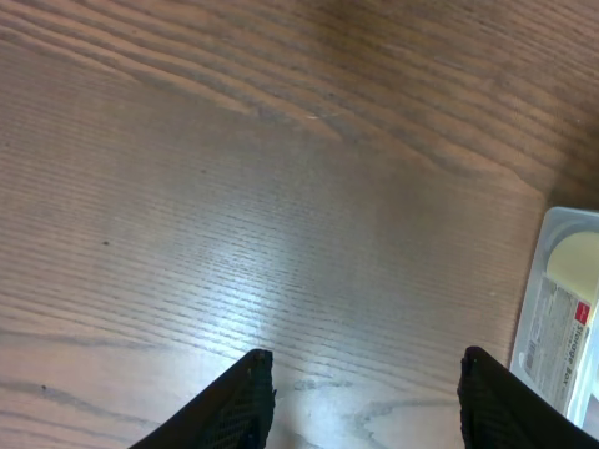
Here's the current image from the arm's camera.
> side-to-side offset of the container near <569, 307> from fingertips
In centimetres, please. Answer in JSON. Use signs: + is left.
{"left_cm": -14}
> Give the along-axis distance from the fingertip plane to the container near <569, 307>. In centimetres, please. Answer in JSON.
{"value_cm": 14}
